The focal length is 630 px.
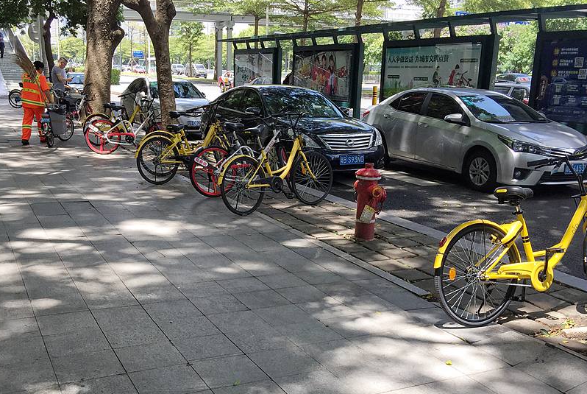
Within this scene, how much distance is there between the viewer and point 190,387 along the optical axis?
11.9 ft

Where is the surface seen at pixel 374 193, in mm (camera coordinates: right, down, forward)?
(846, -37, 6688)

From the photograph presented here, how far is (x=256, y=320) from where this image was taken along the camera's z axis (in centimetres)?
465

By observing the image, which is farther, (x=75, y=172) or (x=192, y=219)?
(x=75, y=172)

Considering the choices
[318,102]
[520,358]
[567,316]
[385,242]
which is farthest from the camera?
[318,102]

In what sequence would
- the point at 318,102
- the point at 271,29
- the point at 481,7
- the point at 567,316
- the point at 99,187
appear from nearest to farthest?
the point at 567,316, the point at 99,187, the point at 318,102, the point at 481,7, the point at 271,29

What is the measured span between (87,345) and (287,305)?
160 cm

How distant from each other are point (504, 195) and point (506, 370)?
51.1 inches

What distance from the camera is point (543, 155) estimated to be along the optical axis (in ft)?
30.9

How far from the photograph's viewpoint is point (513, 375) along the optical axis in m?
4.01

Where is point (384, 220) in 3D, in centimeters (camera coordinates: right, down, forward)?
(113, 30, 795)

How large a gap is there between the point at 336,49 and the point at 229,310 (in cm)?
1252

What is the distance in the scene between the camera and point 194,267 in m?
5.80

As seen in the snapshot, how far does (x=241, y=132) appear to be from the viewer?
9009 mm

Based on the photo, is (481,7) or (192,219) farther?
(481,7)

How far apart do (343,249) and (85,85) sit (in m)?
12.1

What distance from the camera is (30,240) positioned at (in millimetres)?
6332

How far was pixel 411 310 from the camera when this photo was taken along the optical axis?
198 inches

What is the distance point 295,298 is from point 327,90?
12303 mm

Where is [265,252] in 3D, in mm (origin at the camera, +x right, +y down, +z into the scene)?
(-290, 563, 6413)

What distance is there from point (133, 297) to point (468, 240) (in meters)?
2.63

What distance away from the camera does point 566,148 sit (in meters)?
9.41

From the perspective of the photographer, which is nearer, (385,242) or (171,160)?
(385,242)
